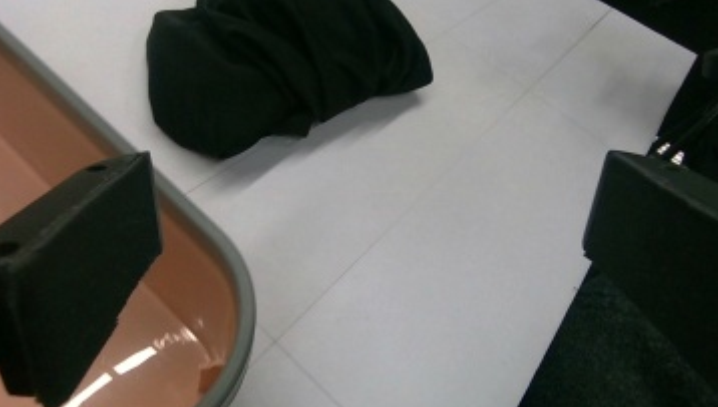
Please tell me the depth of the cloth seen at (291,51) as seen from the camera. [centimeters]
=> 24.6 centimetres.
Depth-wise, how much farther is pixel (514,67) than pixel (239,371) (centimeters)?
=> 29.0 centimetres.
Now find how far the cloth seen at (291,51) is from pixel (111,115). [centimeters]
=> 11.4 centimetres.
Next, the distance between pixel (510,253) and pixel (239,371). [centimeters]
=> 20.6 centimetres.
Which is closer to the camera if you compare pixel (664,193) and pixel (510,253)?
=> Pixel (664,193).
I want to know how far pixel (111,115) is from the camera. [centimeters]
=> 25.3 centimetres.
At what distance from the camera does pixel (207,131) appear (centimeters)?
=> 23.2 centimetres.
